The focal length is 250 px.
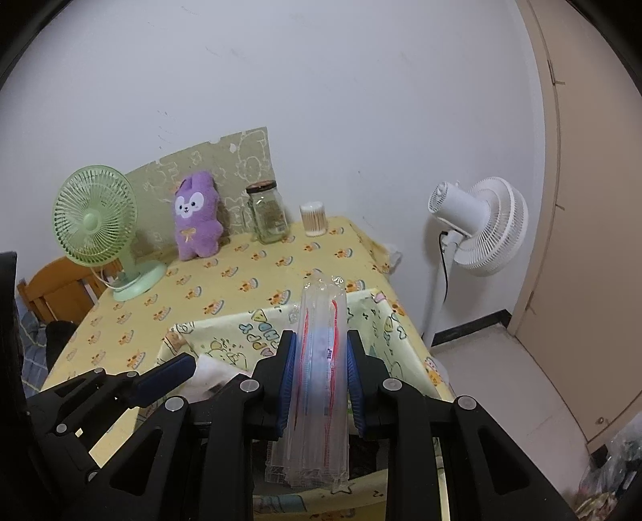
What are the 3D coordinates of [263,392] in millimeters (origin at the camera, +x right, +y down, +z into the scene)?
(-19, 40, 76)

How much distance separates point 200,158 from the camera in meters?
0.56

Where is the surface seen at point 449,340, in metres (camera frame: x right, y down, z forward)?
(0.658, 0.323, 1.099)

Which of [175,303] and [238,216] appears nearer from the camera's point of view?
[175,303]

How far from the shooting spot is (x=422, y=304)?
92.0 cm

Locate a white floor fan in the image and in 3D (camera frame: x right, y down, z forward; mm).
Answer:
[478,228], at (415, -125, 542)

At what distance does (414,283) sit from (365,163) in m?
0.46

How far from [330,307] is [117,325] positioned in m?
0.50

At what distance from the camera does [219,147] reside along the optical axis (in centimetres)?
55.1

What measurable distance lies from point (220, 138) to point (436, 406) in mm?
688

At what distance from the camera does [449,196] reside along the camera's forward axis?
20.37 inches

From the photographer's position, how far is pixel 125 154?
1.613 ft

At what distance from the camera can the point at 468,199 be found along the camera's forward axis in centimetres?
52.2

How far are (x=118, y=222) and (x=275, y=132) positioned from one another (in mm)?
436

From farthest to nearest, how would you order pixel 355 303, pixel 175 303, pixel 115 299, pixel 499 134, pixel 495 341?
pixel 495 341
pixel 499 134
pixel 115 299
pixel 175 303
pixel 355 303

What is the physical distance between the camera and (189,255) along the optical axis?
0.57 meters

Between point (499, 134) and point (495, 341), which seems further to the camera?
point (495, 341)

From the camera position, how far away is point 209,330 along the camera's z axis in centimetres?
20.1
